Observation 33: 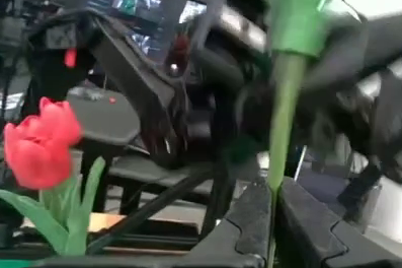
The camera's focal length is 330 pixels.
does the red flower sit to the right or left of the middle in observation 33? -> left
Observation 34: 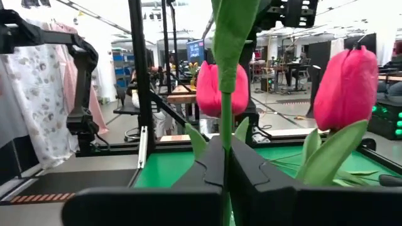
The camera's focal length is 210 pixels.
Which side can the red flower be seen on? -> right
